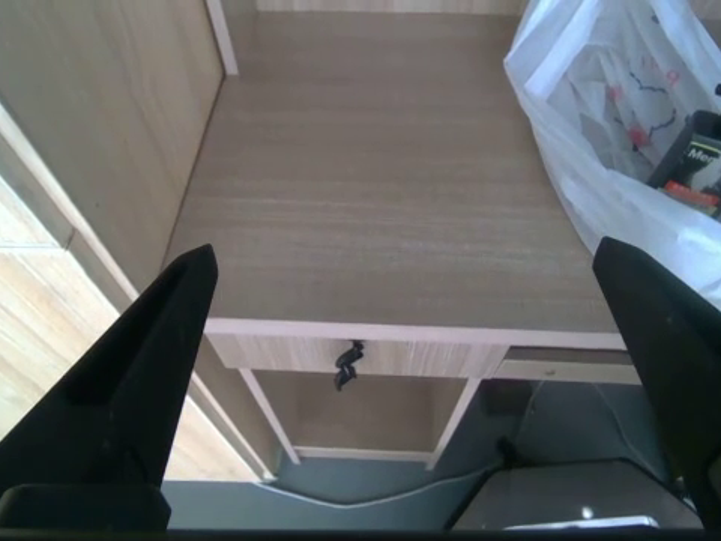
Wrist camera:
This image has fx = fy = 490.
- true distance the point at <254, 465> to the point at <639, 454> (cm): 77
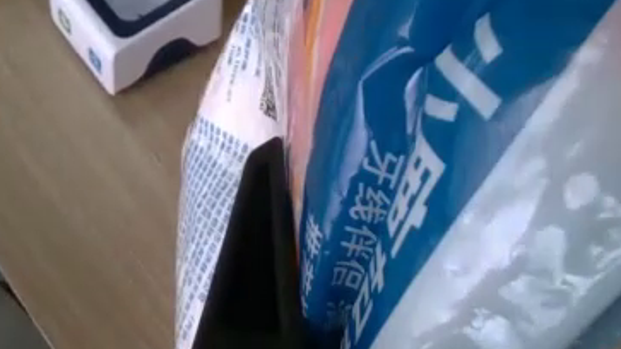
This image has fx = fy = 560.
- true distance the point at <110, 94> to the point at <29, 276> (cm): 16
